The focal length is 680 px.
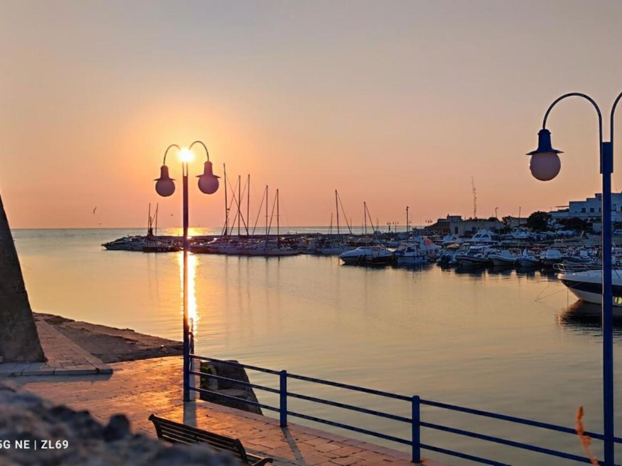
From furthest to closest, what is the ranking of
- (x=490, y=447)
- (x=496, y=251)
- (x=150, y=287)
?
(x=496, y=251) → (x=150, y=287) → (x=490, y=447)

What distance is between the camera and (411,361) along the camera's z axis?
25861 millimetres

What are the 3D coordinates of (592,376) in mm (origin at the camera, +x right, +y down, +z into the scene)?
(9639, 4909, 23301)

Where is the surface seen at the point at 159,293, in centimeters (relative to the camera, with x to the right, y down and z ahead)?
(-1203, 481, 5353)

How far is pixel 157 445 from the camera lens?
147cm

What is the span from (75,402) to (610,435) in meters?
8.39

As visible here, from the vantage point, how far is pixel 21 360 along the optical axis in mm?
14436

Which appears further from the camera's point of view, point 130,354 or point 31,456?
point 130,354

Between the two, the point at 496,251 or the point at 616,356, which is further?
the point at 496,251

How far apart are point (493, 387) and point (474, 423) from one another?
4.40 m

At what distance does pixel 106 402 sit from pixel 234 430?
3013 mm

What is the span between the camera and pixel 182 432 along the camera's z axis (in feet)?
25.7

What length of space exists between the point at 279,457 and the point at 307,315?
1251 inches

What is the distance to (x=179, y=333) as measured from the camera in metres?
32.2

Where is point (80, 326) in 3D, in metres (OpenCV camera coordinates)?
(-8.07, 3.29, 23.49)

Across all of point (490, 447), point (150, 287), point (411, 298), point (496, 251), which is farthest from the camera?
point (496, 251)

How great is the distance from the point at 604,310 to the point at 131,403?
7909mm

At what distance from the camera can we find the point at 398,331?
1342 inches

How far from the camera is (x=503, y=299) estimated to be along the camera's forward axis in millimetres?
46326

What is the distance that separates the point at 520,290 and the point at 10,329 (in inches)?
1732

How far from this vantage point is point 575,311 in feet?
130

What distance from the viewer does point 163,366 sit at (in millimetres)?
15429

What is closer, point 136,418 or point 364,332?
point 136,418
